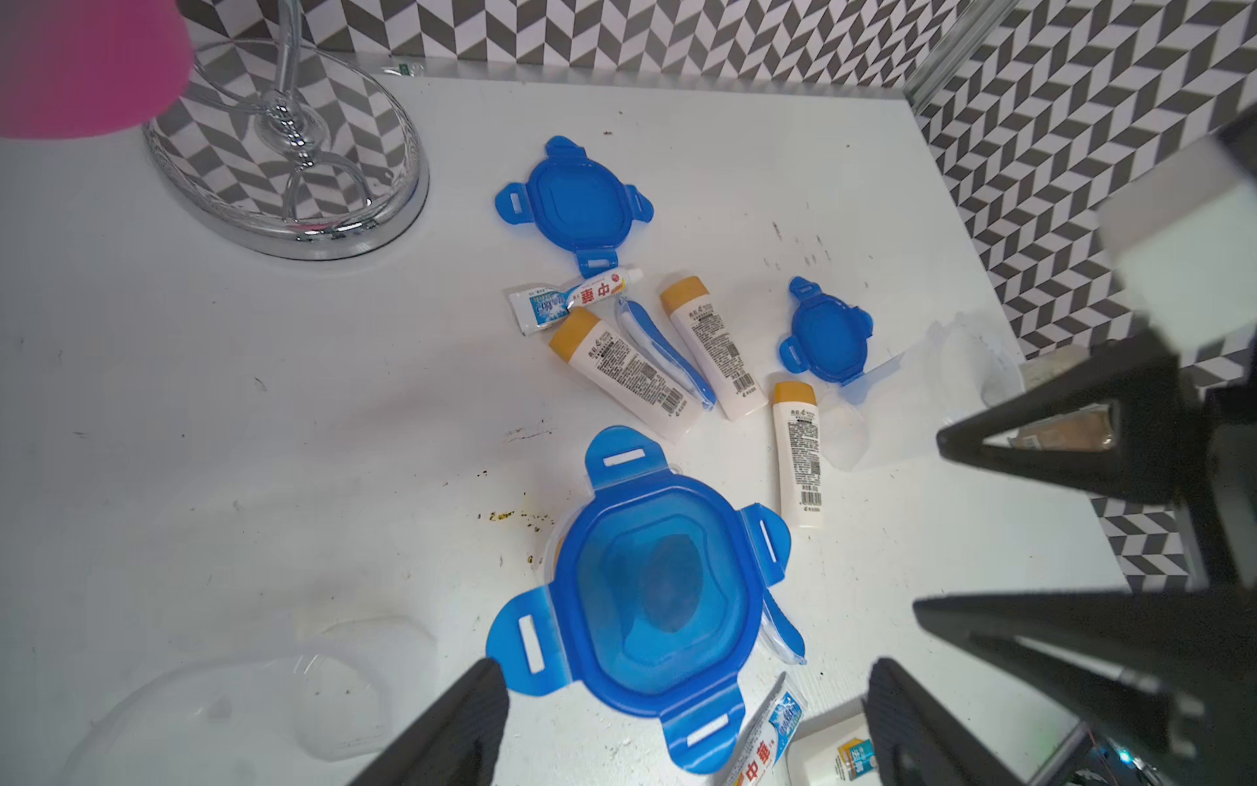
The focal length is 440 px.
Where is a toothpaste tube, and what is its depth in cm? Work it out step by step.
Position in the image: (539, 301)
Opposite edges: (515, 314), (641, 272)
Apparent size = √((641 - 515)² + (314 - 272)²) = 133 px
Actual size ≈ 10.8 cm
Depth = focal length · actual size / apparent size = 440 · 10.8 / 133 = 35.7 cm
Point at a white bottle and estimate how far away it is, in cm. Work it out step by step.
Position in the image: (691, 312)
Opposite edges: (676, 283), (748, 413)
Apparent size = √((748 - 676)² + (413 - 283)²) = 149 px
Actual size ≈ 11.9 cm
Depth = focal length · actual size / apparent size = 440 · 11.9 / 149 = 35.1 cm
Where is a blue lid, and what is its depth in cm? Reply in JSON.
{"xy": [582, 208], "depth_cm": 36.9}
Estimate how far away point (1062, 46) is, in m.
0.51
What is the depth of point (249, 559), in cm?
24.3
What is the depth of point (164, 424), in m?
0.24
